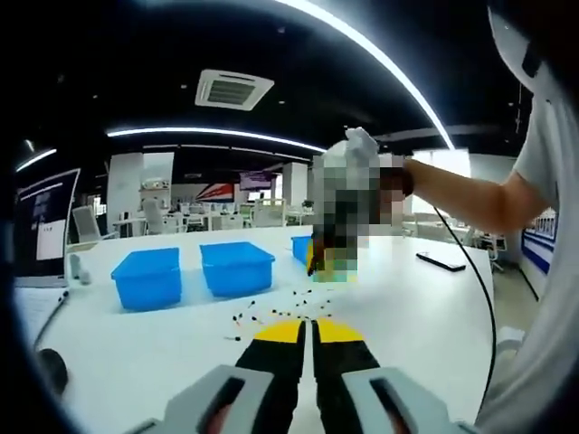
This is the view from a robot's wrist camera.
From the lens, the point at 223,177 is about 4754 mm away.
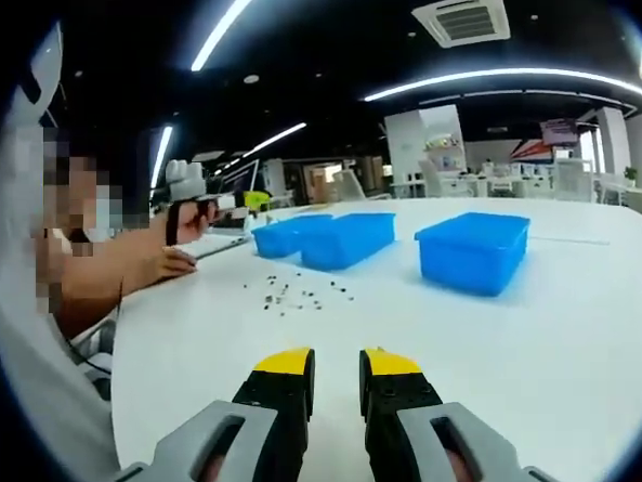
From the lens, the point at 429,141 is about 3497 mm away.
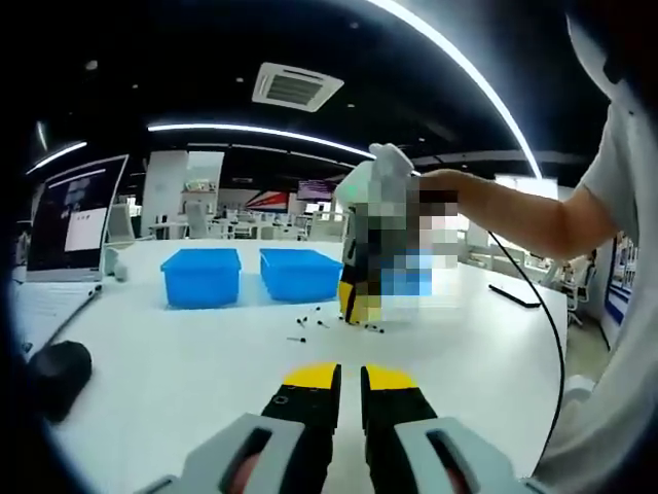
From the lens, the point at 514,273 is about 1666 mm away.
